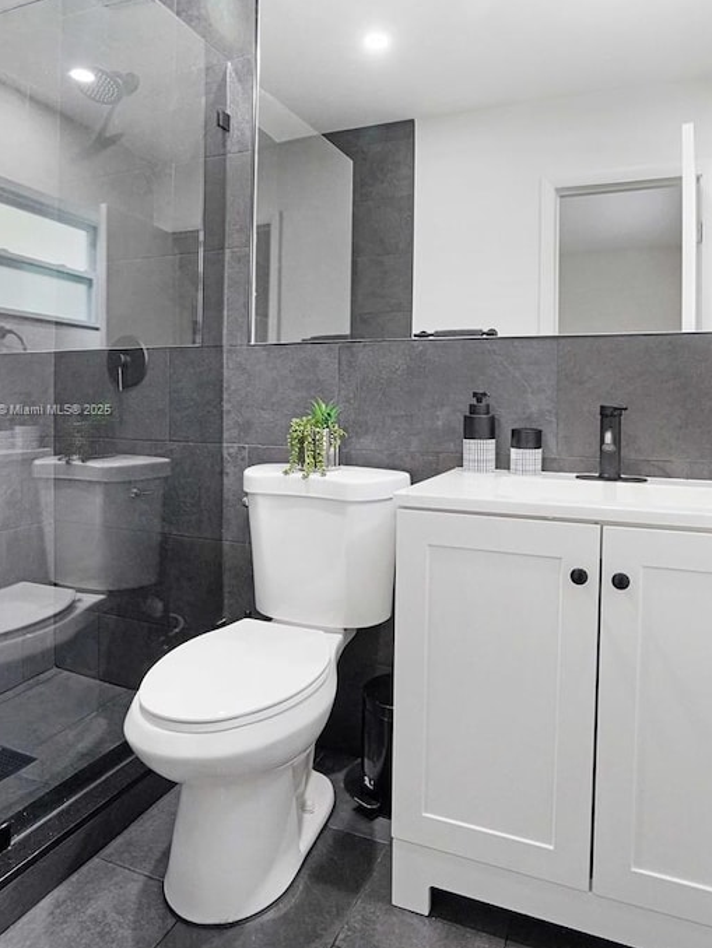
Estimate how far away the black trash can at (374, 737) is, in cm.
162.7
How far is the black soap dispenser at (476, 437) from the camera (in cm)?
163.6
